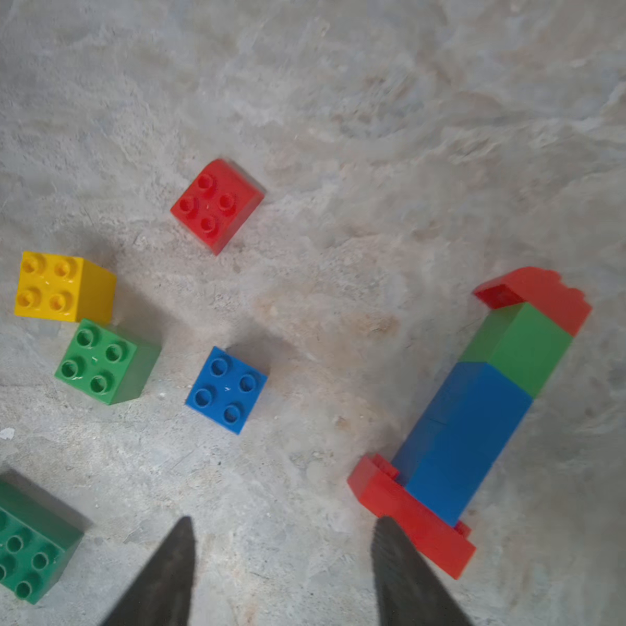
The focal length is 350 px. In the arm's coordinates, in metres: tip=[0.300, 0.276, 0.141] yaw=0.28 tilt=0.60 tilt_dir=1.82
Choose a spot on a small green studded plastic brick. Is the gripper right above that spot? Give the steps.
Small green studded plastic brick: pixel (6, 536)
Spot straight below the gripper: (284, 444)
Offset right in the image ≈ -0.151 m
Offset up in the image ≈ -0.044 m
Image right, in the arm's axes = (cos(yaw), sin(yaw)) = (cos(0.28), sin(0.28)) = (0.961, 0.276)
Image up, in the arm's axes = (-sin(yaw), cos(yaw)) = (-0.276, 0.961)
Move = offset right * image right + offset up * image up = -0.151 * (0.961, 0.276) + (-0.044) * (-0.276, 0.961) = (-0.133, -0.084) m
Target = tip + move = (0.300, 0.276) + (-0.133, -0.084) = (0.167, 0.192) m
Distance to move = sqrt((-0.133)^2 + (-0.084)^2) = 0.157 m
Lined up (within 0.02 m)? 0.157 >= 0.02, so no
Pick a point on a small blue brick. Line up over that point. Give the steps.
Small blue brick: pixel (229, 385)
Spot straight below the gripper: (284, 444)
Offset right in the image ≈ -0.029 m
Offset up in the image ≈ 0.033 m
Image right, in the arm's axes = (cos(yaw), sin(yaw)) = (cos(0.28), sin(0.28)) = (0.961, 0.276)
Image up, in the arm's axes = (-sin(yaw), cos(yaw)) = (-0.276, 0.961)
Move = offset right * image right + offset up * image up = -0.029 * (0.961, 0.276) + 0.033 * (-0.276, 0.961) = (-0.037, 0.024) m
Target = tip + move = (0.300, 0.276) + (-0.037, 0.024) = (0.263, 0.300) m
Distance to move = sqrt((-0.037)^2 + 0.024^2) = 0.044 m
Lined up before moving (within 0.02 m)? 0.044 >= 0.02, so no
